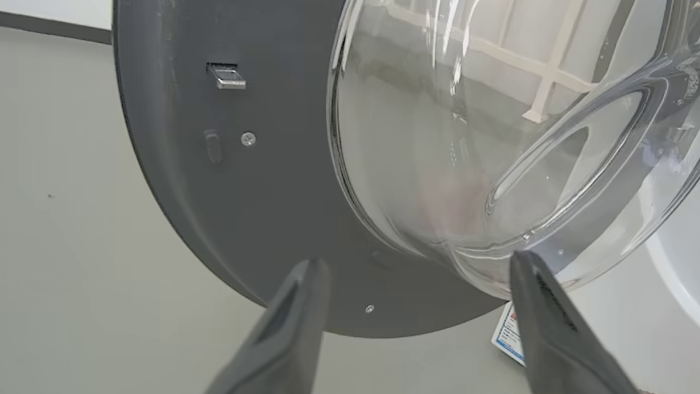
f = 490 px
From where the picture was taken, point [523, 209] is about 222 mm away.
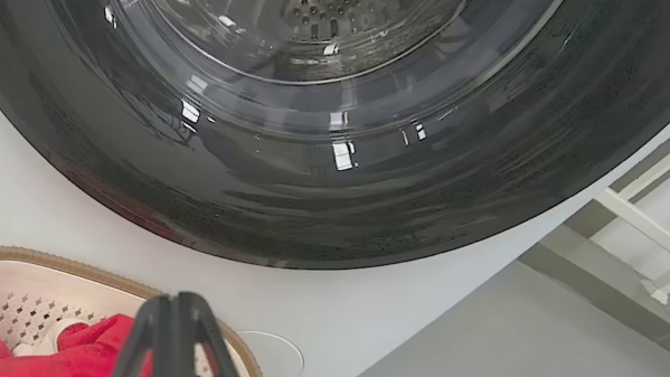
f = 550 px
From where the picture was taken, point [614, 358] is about 1354 mm away.
